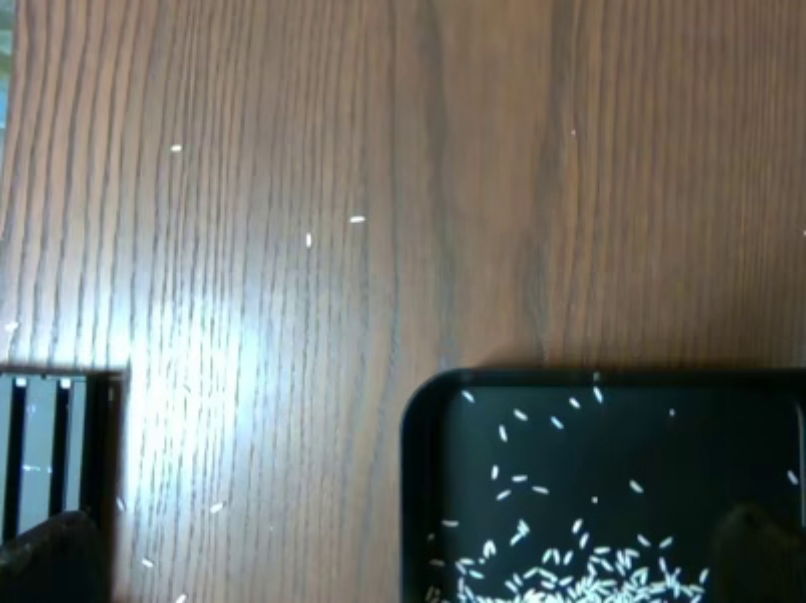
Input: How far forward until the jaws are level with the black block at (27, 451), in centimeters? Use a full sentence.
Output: Moving straight along its axis, the tool tip reaches the level of the black block at (27, 451) after 15.5 centimeters.
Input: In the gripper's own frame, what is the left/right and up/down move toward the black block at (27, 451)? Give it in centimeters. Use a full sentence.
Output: The sideways and vertical offset from the gripper's axis to the black block at (27, 451) is 16.6 centimeters left and 10.6 centimeters down.
